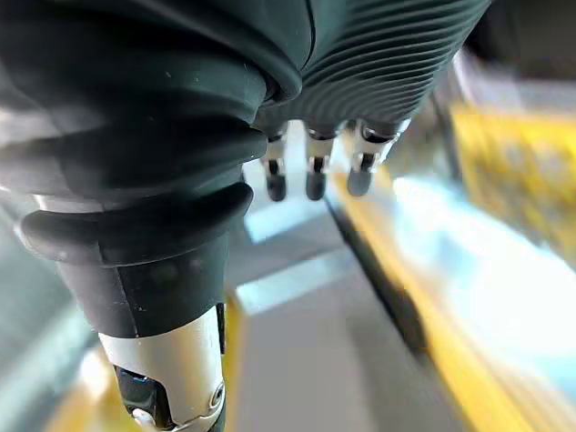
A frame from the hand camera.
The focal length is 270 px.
camera to the point at (325, 84) distance pls
(Unit: metres) Just the number.
0.10
The point at (108, 304) to the point at (121, 165), how far, in metres? Just the number.
0.04
Who is nearer to the camera, the point at (28, 22) or the point at (269, 73)?
point at (28, 22)
Check which of the point at (365, 34) and the point at (121, 165) is farther from the camera.
point at (365, 34)
